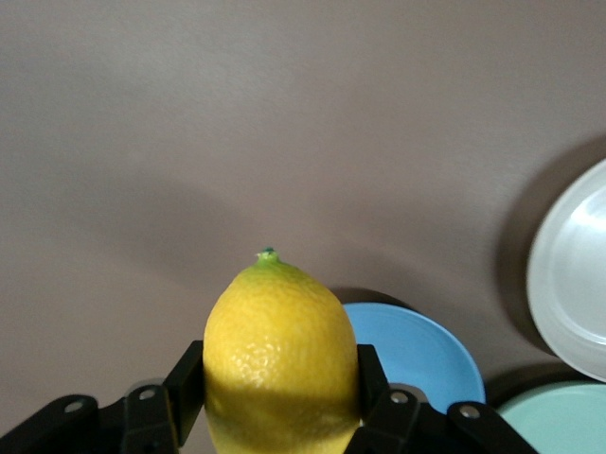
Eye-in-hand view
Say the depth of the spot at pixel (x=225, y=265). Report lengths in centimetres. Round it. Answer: 32
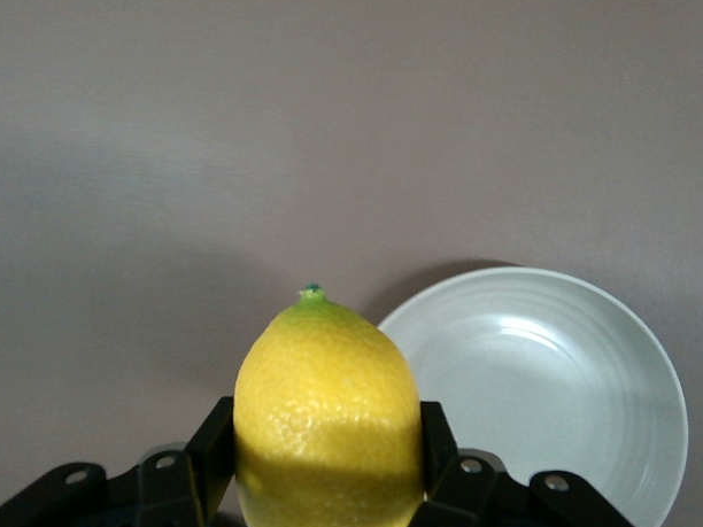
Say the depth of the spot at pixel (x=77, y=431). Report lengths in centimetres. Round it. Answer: 28
